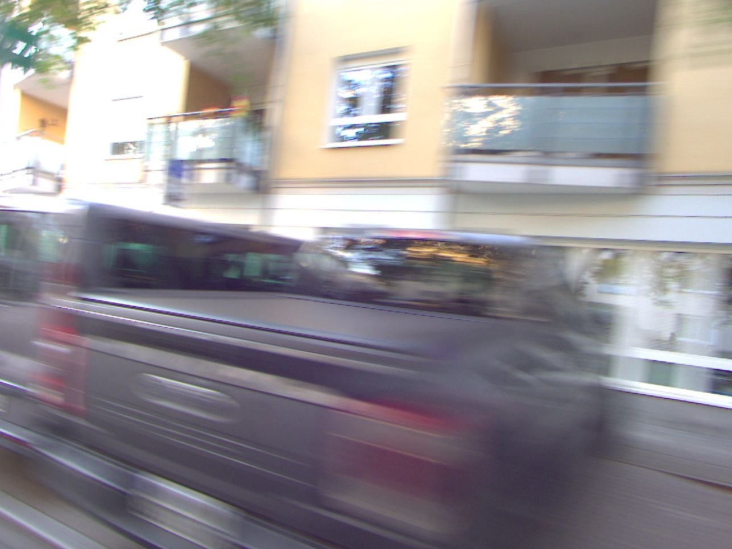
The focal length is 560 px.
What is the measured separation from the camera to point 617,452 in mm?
5868

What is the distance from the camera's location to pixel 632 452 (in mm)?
5972

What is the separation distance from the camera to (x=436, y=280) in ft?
11.5

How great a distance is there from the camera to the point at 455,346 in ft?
6.98

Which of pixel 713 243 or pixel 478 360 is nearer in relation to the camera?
pixel 478 360

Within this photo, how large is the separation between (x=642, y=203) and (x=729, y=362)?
7.38ft

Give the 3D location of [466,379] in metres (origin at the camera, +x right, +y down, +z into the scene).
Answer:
(0.36, 0.37, 2.05)

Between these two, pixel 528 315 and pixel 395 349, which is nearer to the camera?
pixel 395 349

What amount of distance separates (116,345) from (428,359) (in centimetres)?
131

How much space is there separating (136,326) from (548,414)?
231 cm

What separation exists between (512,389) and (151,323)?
1.53 meters

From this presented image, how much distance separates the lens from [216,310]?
7.95 ft

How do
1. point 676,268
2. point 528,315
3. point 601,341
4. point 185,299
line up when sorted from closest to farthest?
point 185,299, point 528,315, point 601,341, point 676,268

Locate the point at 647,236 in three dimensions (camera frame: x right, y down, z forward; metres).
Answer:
(3.79, -0.47, 7.86)

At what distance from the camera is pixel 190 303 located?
266cm

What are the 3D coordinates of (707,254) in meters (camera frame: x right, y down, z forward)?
(4.46, -0.23, 7.65)

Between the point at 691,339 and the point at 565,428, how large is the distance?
5240mm

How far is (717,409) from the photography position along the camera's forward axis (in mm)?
7232

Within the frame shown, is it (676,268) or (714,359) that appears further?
(676,268)

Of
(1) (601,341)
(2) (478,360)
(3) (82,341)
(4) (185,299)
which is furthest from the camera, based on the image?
(1) (601,341)

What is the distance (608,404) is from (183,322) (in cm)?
454

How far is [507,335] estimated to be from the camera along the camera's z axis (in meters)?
2.81

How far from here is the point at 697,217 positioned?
7.60 metres
